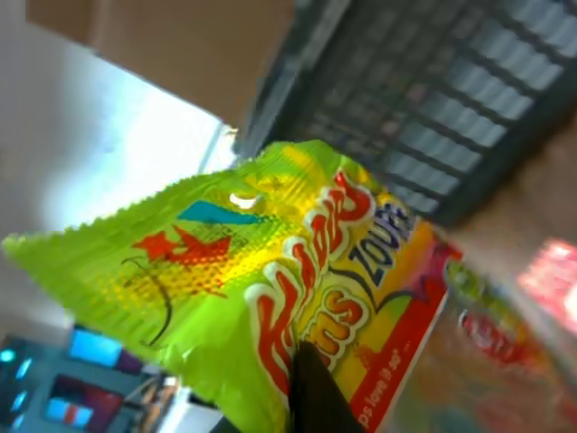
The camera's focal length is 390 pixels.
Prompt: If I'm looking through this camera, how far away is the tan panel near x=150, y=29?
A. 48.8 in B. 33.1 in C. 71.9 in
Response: B.

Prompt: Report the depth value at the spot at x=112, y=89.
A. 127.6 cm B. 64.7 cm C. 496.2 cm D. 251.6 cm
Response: D.

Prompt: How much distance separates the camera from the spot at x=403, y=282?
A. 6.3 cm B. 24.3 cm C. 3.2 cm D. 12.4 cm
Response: D.

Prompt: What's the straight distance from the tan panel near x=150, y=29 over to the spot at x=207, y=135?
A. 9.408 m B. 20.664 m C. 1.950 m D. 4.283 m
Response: C.

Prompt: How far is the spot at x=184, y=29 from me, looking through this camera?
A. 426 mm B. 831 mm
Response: B.

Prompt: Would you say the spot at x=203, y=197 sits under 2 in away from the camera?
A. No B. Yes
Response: A.

